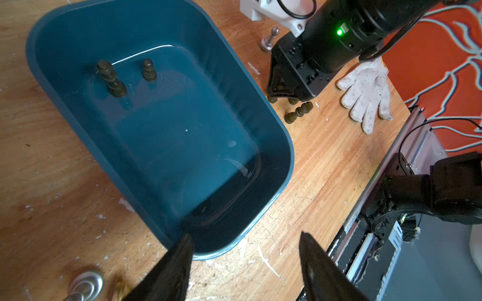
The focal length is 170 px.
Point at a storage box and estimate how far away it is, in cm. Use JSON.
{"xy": [229, 85], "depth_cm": 22.8}
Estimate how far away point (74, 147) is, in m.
0.18
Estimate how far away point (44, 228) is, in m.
0.16
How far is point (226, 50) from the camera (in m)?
0.20
